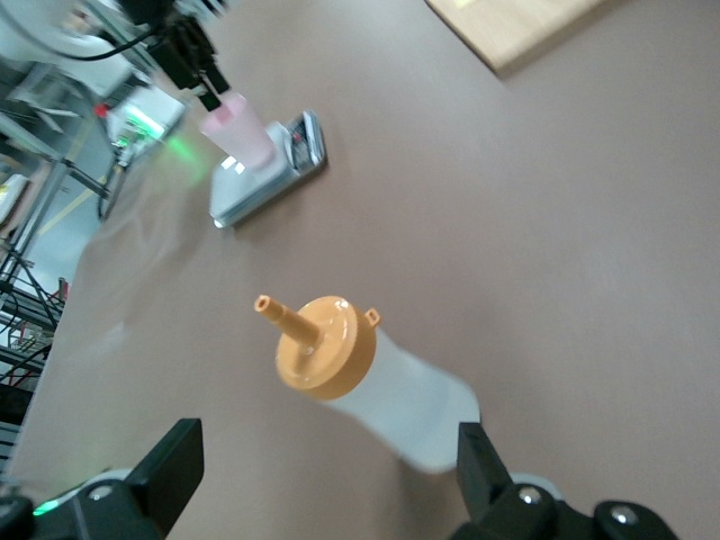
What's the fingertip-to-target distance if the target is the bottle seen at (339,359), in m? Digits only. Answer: 0.048
